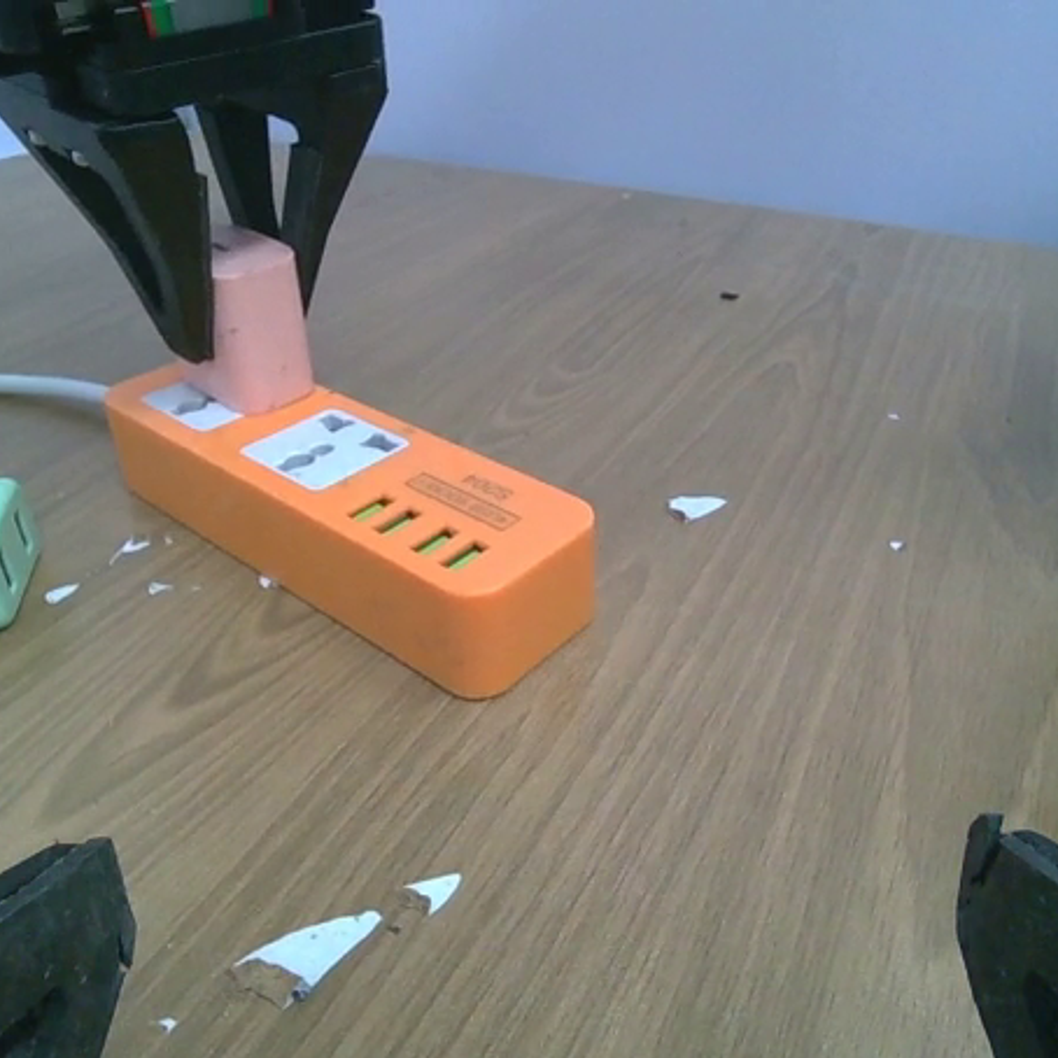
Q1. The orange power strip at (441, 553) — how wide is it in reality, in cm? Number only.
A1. 5.6

